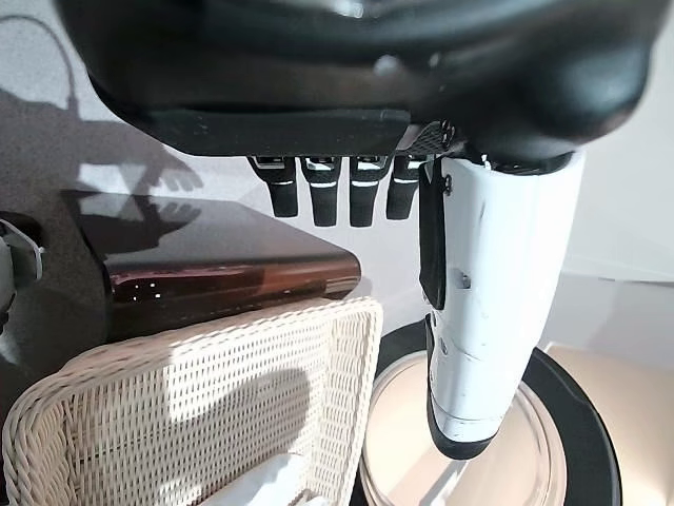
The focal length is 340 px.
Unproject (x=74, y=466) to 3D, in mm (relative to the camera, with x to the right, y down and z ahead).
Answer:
(-212, 171, 266)

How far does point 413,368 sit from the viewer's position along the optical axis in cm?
58.9

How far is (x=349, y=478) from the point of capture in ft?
1.441

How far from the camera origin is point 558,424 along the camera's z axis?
46.4 cm

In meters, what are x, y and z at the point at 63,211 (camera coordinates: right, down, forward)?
(-0.403, -0.053, 0.489)

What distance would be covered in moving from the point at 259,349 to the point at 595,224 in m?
1.281

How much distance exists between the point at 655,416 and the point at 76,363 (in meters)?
0.971

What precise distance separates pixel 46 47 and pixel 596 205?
1439 millimetres

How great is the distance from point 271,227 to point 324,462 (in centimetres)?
32.8

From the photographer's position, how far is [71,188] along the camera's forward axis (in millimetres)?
487

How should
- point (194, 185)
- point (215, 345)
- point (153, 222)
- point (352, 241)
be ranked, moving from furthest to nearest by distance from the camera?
point (352, 241) → point (194, 185) → point (153, 222) → point (215, 345)

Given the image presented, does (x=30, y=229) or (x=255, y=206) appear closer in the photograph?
(x=30, y=229)

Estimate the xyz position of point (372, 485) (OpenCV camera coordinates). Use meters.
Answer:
(0.040, 0.343, 0.492)

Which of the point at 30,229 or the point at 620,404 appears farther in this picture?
the point at 620,404

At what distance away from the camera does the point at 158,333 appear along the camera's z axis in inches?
11.15

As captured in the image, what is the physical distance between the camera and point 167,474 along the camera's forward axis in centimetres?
32.3

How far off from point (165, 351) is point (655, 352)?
1.101 m

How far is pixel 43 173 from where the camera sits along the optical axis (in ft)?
1.524

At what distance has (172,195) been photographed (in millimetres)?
576

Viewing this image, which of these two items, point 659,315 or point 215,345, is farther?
point 659,315

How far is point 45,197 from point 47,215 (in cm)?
2.5

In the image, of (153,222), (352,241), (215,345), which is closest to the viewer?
(215,345)

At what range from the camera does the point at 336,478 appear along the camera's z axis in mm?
445
